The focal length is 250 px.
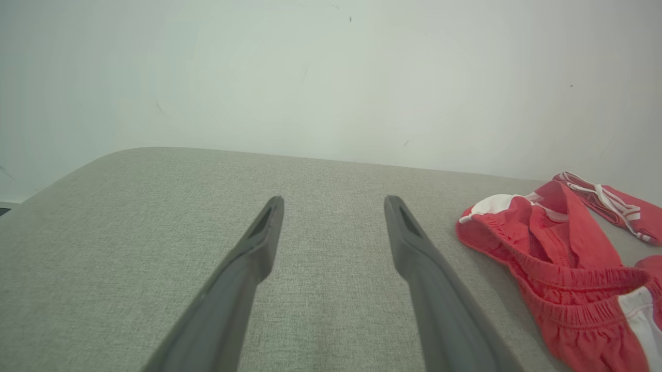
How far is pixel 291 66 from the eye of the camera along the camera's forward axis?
53.0 cm

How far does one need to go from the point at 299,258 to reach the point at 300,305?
48mm

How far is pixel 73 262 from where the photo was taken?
21.1 centimetres

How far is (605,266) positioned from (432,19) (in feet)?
1.718

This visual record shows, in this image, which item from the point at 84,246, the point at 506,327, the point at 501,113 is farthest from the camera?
the point at 501,113

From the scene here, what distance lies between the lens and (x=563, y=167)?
2.267ft

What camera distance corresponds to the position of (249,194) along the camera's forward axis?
317mm

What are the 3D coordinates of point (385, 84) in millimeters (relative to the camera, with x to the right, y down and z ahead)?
(120, -254, 560)

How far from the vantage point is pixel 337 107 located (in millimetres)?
579

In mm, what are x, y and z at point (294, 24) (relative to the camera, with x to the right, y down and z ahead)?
(-75, -348, 494)

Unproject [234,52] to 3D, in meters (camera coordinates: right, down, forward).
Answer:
(-0.203, -0.302, 0.512)

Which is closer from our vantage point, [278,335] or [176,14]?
[278,335]

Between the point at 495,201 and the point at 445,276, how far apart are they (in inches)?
10.69

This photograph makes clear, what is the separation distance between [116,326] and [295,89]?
512mm

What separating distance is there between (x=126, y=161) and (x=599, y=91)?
1047mm

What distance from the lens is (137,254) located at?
0.223 metres

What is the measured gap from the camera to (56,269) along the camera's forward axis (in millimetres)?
203

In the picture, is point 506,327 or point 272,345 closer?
point 272,345

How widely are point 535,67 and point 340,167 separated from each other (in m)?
0.540

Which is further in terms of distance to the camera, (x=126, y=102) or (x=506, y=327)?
(x=126, y=102)

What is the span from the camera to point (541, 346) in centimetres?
19.4

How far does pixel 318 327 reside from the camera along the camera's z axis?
0.619ft

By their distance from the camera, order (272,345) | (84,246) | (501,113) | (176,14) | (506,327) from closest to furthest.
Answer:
(272,345)
(506,327)
(84,246)
(176,14)
(501,113)
